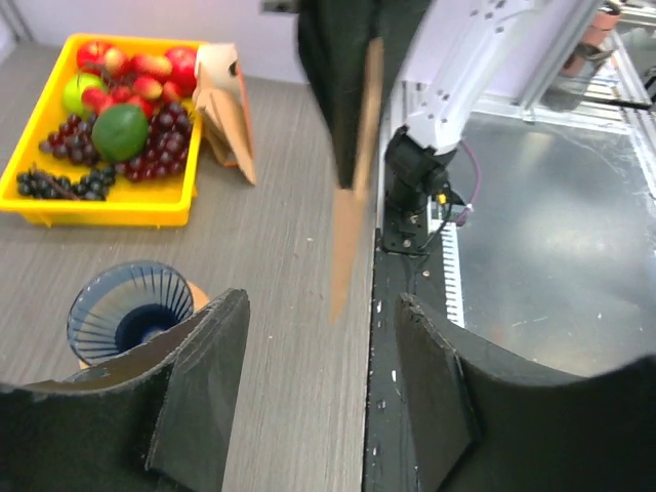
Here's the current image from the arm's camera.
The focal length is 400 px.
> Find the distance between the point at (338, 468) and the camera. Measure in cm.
45.1 centimeters.
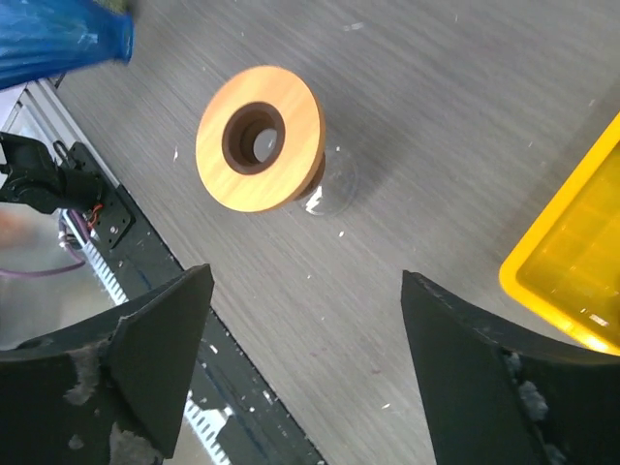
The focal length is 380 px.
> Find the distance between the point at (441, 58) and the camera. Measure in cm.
39.2 centimeters.
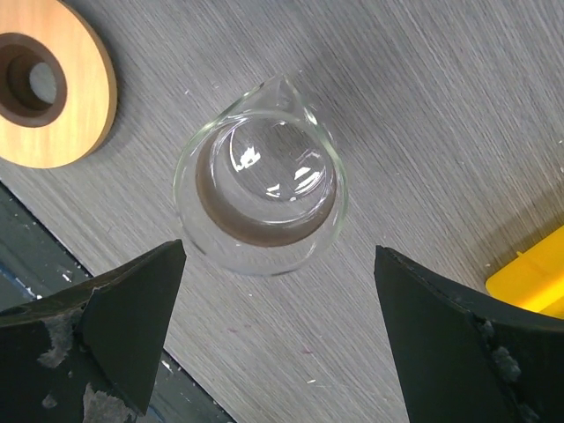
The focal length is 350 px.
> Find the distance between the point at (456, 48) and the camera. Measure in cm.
23.7 centimeters.
